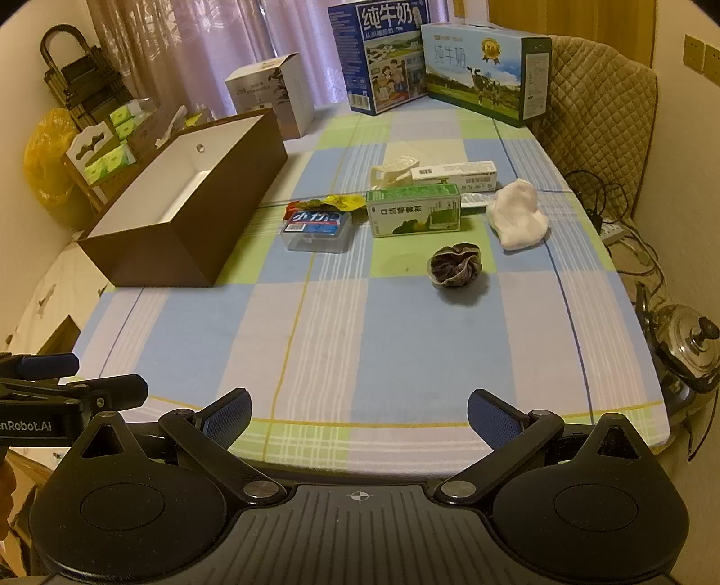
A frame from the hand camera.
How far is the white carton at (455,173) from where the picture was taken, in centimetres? About 43.1 centimetres.
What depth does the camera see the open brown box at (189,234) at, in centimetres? The depth is 37.0 centimetres.
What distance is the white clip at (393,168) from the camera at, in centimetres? Roughly 44.4 centimetres from the viewpoint.
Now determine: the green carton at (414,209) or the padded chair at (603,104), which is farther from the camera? The padded chair is further.
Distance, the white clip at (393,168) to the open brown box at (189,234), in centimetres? Best guess: 28.9 centimetres.
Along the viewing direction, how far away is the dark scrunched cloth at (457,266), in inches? Roughly 12.9 inches from the viewpoint.
